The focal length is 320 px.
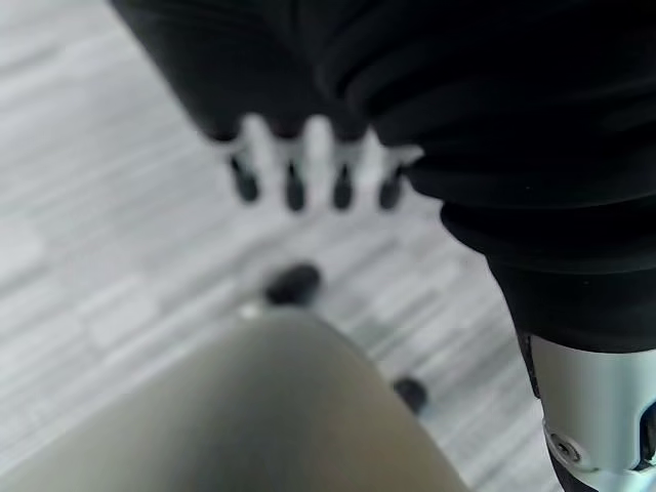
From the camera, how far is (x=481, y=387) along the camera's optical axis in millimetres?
636

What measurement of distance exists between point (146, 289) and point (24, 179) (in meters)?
0.28

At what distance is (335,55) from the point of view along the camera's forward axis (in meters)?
0.07

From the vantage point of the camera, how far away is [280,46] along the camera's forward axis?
0.260 ft

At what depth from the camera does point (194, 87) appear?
93mm

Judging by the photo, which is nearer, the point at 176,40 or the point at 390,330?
the point at 176,40

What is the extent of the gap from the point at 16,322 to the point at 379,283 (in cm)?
60.2

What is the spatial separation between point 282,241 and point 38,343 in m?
0.41

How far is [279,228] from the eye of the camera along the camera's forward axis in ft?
1.95

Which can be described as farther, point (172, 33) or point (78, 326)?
point (78, 326)

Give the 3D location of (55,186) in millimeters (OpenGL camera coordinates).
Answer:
(-474, 133, -545)

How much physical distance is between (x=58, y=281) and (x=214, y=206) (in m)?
0.27

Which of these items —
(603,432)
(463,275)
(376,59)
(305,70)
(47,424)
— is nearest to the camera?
(376,59)

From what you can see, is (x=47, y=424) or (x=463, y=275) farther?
(x=463, y=275)

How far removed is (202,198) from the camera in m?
0.58

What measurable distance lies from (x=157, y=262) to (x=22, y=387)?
269 mm

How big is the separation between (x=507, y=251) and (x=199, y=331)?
0.55 m

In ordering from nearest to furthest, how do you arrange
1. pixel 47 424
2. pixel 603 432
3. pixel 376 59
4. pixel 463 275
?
pixel 376 59 → pixel 603 432 → pixel 47 424 → pixel 463 275

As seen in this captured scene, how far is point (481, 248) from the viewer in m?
0.09

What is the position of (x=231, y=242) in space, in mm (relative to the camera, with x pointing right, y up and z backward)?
(-186, 39, -574)

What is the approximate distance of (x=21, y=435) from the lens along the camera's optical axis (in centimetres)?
47.7

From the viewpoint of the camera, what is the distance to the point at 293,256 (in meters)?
0.59

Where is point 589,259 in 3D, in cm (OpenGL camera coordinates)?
(5.8, 0.1, -7.4)
